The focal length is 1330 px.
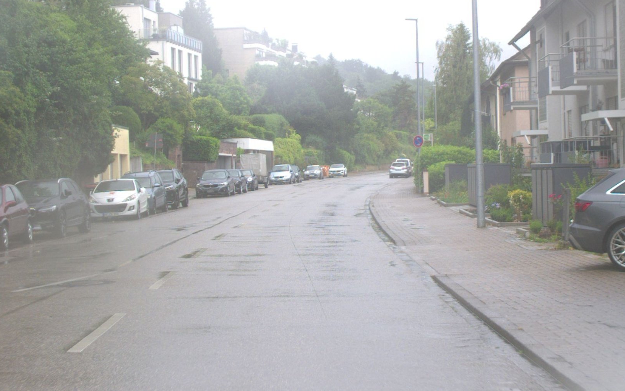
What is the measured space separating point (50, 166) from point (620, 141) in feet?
66.7

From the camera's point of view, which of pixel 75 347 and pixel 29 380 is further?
pixel 75 347

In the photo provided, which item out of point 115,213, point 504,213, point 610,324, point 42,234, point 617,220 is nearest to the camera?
point 610,324

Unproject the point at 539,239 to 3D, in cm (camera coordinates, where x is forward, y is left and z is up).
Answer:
(2703, -462, -88)

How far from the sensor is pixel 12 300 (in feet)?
55.5

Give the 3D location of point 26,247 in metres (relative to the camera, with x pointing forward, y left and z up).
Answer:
(32.98, 7.14, -1.29)

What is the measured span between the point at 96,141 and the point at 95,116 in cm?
252

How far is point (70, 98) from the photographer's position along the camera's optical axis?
48.0 meters

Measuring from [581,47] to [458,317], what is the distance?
3330 centimetres

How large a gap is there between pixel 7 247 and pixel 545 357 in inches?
738

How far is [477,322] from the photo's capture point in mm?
14458

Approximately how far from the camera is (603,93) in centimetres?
3946

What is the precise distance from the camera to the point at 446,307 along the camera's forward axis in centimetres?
1605

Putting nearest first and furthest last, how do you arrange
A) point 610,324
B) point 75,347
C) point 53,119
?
point 75,347, point 610,324, point 53,119

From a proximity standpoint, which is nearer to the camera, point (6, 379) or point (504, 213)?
point (6, 379)

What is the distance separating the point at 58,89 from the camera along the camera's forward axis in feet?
156

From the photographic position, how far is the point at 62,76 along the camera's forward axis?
48.5m

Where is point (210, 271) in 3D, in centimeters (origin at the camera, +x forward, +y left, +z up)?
(2228, 171, -127)

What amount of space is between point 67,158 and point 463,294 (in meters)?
34.9

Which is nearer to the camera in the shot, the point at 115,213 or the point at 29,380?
the point at 29,380

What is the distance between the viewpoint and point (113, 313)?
1504cm

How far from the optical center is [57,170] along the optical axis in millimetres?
48977

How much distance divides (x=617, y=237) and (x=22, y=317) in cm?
766
